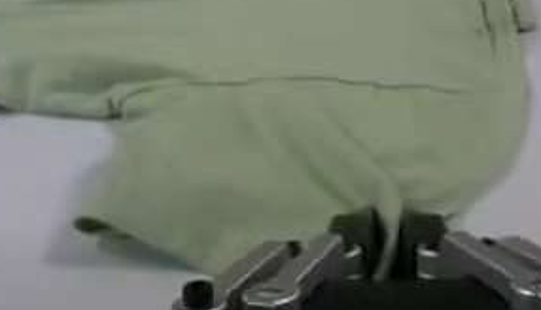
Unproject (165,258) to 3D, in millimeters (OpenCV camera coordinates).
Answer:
(-35, 36, 233)

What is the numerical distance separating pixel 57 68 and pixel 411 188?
0.191m

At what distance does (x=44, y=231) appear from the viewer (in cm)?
24.6

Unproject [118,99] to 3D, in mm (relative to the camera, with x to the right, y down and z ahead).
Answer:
(-70, -27, 318)

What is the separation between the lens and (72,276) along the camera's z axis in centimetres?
22.7

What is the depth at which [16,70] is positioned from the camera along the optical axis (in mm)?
340

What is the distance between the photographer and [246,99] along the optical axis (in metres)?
0.298

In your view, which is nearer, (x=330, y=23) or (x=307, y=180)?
(x=307, y=180)

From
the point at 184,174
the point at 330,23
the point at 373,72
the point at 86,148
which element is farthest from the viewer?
the point at 330,23

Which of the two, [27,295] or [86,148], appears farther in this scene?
[86,148]

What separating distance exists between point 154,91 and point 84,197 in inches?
2.88

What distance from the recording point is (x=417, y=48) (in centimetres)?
35.8

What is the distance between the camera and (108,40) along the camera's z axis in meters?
0.364

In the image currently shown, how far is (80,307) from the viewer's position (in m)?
0.216

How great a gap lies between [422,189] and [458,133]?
0.048 metres

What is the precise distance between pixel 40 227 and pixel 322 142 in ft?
0.360

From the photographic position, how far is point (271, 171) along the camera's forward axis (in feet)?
0.856

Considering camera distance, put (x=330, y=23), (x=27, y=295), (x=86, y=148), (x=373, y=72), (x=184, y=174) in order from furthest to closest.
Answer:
(x=330, y=23), (x=373, y=72), (x=86, y=148), (x=184, y=174), (x=27, y=295)

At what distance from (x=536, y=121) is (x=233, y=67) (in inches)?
6.23

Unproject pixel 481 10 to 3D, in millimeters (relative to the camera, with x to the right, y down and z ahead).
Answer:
(142, -98, 404)

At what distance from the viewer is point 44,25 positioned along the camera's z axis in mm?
386

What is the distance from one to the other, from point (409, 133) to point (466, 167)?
0.034m

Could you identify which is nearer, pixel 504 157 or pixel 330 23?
pixel 504 157
